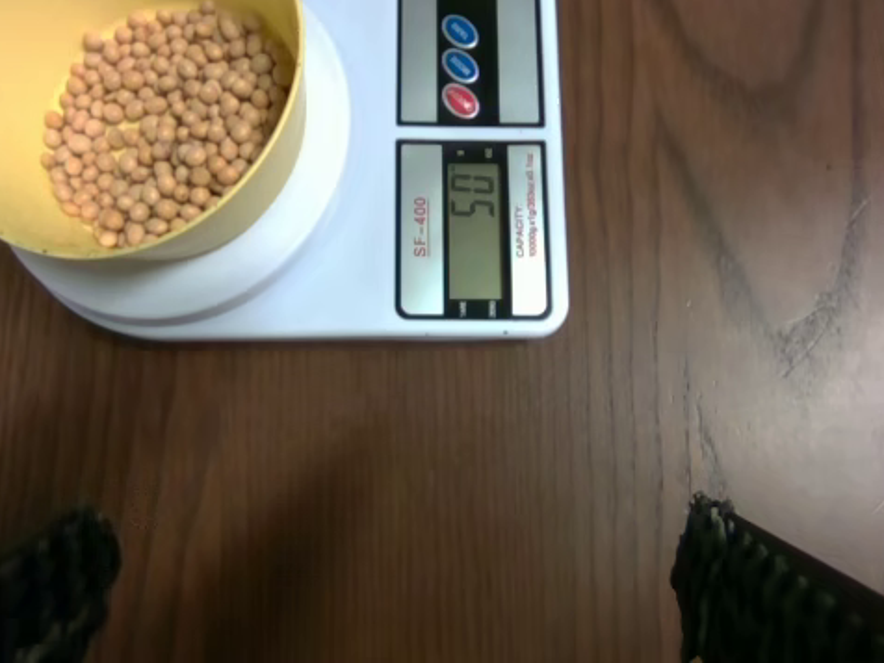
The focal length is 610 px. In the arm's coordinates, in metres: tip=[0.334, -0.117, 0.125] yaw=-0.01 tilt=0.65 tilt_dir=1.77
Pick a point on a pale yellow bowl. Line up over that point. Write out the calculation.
Pale yellow bowl: pixel (0, 51)
Where the gripper would land: (449, 486)
Gap right in the picture ~ -0.140 m
Gap up in the picture ~ 0.140 m
Picture right, in the arm's axes = (cos(yaw), sin(yaw)) = (cos(-0.01), sin(-0.01)) = (1.000, -0.010)
Picture up, in the arm's axes = (-sin(yaw), cos(yaw)) = (0.010, 1.000)
Move = gap right * picture right + gap up * picture up = -0.140 * (1.000, -0.010) + 0.140 * (0.010, 1.000) = (-0.139, 0.141) m
Target = tip + move = (0.334, -0.117) + (-0.139, 0.141) = (0.195, 0.024) m
Length of the move = sqrt((-0.139)**2 + 0.141**2) = 0.198 m
Already lined up (within 0.02 m)? 0.198 >= 0.02, so no
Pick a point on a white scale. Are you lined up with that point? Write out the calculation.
White scale: pixel (402, 247)
Where the gripper would land: (449, 486)
Gap right in the picture ~ -0.016 m
Gap up in the picture ~ 0.084 m
Picture right, in the arm's axes = (cos(yaw), sin(yaw)) = (cos(-0.01), sin(-0.01)) = (1.000, -0.010)
Picture up, in the arm's axes = (-sin(yaw), cos(yaw)) = (0.010, 1.000)
Move = gap right * picture right + gap up * picture up = -0.016 * (1.000, -0.010) + 0.084 * (0.010, 1.000) = (-0.015, 0.084) m
Target = tip + move = (0.334, -0.117) + (-0.015, 0.084) = (0.319, -0.033) m
Length of the move = sqrt((-0.015)**2 + 0.084**2) = 0.085 m
Lined up (within 0.02 m)? 0.085 >= 0.02, so no
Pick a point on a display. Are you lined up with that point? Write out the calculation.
Display: pixel (476, 188)
Where the gripper would land: (449, 486)
Gap right in the picture ~ 0.011 m
Gap up in the picture ~ 0.106 m
Picture right, in the arm's axes = (cos(yaw), sin(yaw)) = (cos(-0.01), sin(-0.01)) = (1.000, -0.010)
Picture up, in the arm's axes = (-sin(yaw), cos(yaw)) = (0.010, 1.000)
Move = gap right * picture right + gap up * picture up = 0.011 * (1.000, -0.010) + 0.106 * (0.010, 1.000) = (0.012, 0.106) m
Target = tip + move = (0.334, -0.117) + (0.012, 0.106) = (0.346, -0.011) m
Length of the move = sqrt(0.012**2 + 0.106**2) = 0.107 m
Lined up (within 0.02 m)? 0.107 >= 0.02, so no
